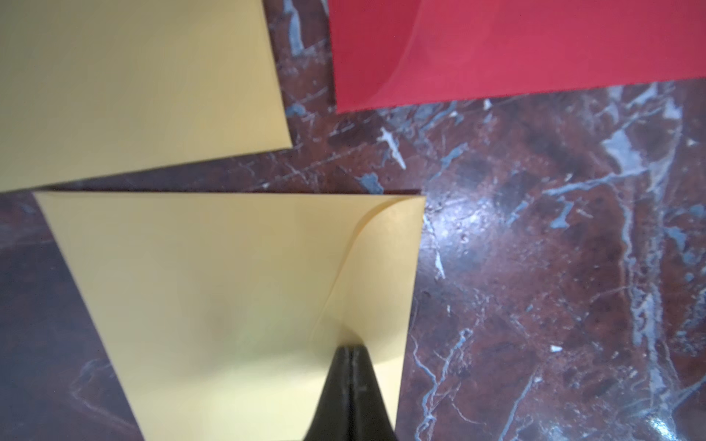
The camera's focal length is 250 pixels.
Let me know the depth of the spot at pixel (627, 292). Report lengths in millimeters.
It's 94 mm away.
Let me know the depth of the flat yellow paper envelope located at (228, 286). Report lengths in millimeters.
It's 83 mm away.
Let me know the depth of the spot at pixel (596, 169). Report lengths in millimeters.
It's 76 mm away.
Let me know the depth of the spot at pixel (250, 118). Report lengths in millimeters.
It's 65 mm away.
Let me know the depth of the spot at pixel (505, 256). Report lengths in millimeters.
It's 86 mm away.
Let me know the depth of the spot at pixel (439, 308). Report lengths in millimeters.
It's 92 mm away.
